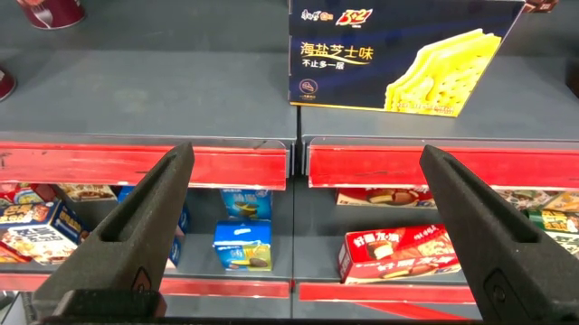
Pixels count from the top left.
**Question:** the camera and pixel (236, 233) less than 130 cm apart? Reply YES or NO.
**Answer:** YES

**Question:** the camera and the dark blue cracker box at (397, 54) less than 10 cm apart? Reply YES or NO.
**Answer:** NO

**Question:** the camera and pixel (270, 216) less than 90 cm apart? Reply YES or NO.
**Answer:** YES

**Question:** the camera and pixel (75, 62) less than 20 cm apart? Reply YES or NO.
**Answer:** NO

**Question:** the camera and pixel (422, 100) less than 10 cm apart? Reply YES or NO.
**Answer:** NO

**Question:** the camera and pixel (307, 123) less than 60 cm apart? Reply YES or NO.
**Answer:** YES

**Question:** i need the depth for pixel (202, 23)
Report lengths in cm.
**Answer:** 39.4 cm

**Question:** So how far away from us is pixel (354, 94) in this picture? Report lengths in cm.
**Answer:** 26.7 cm

